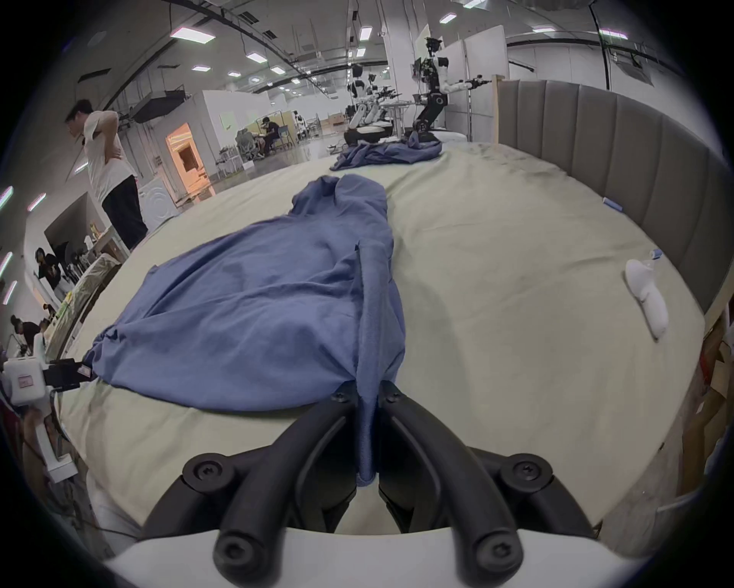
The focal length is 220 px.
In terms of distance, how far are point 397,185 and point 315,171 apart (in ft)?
1.225

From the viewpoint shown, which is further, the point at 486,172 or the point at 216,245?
the point at 486,172

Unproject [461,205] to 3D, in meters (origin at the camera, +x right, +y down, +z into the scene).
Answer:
(0.158, -0.149, 0.323)

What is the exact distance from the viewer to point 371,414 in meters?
0.090

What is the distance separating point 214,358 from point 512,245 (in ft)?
1.167

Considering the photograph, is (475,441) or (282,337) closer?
(475,441)

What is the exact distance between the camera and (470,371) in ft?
0.479

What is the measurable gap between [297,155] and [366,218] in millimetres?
5023

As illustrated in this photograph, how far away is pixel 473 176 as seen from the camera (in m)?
0.420

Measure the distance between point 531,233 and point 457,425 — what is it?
284 millimetres

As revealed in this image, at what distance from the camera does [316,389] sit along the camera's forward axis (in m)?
0.132

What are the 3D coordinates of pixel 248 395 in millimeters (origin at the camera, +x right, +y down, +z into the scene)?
(-90, 76, 138)

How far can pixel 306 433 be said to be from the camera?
0.214 ft

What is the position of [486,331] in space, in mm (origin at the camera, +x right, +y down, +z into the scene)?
(102, 31, 166)

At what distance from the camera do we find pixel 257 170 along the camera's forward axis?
394.6 cm

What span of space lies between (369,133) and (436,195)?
12.011 feet

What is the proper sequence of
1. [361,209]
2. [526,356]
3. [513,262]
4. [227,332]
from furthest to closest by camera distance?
[361,209] → [513,262] → [227,332] → [526,356]

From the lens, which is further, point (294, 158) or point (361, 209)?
point (294, 158)

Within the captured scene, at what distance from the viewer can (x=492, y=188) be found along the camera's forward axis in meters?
0.366

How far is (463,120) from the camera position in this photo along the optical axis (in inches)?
94.80

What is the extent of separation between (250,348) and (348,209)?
242 millimetres

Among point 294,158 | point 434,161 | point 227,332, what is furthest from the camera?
point 294,158

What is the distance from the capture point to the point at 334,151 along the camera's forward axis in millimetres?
3345
